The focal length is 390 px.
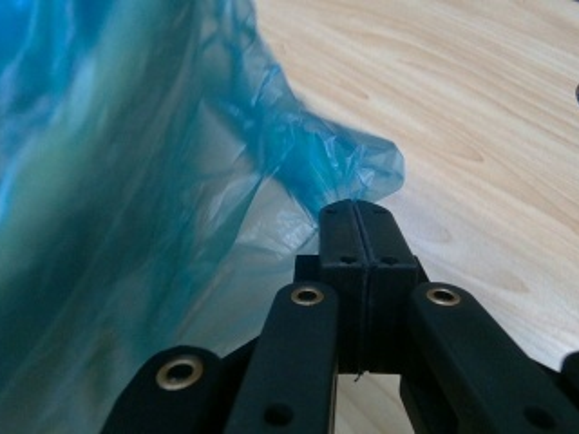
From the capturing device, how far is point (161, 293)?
0.235 metres

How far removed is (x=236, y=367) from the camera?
0.214ft

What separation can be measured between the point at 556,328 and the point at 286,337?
20.5cm

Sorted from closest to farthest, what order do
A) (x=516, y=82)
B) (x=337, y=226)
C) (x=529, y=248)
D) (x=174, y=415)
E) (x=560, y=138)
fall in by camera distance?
(x=174, y=415)
(x=337, y=226)
(x=529, y=248)
(x=560, y=138)
(x=516, y=82)

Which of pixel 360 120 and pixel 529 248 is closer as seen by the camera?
pixel 529 248

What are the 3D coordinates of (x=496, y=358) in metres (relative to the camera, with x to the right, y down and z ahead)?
(0.030, 0.021, 0.055)

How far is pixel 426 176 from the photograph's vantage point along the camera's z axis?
0.857ft

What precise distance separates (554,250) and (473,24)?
0.209 metres

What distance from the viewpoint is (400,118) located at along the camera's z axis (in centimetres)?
28.8

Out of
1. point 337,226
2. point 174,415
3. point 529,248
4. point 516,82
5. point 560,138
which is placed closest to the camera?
point 174,415

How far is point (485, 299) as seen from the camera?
217 mm

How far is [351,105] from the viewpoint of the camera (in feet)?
0.990

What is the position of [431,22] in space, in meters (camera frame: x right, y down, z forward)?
(0.123, -0.168, 0.331)

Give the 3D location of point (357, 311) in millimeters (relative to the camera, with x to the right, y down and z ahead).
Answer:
(14, 20, 82)

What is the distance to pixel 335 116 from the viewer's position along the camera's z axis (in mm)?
299

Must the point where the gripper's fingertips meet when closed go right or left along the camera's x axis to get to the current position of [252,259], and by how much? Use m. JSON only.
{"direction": "left", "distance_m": 0.038}

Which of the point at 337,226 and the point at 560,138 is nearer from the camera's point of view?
the point at 337,226

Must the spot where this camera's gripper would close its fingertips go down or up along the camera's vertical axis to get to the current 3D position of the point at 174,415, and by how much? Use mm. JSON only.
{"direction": "down", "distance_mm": 19}

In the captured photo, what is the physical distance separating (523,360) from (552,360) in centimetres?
18.4

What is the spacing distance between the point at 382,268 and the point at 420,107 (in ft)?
0.797

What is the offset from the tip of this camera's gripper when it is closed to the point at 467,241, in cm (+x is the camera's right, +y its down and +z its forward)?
(9.4, 0.9, 12.3)

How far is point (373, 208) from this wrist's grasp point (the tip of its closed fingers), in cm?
2.3

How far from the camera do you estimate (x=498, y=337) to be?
6.0cm

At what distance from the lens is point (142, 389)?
0.184ft

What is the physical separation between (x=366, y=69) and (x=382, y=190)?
12.2 centimetres

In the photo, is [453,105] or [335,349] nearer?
[335,349]

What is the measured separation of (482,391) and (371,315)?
3.4 cm
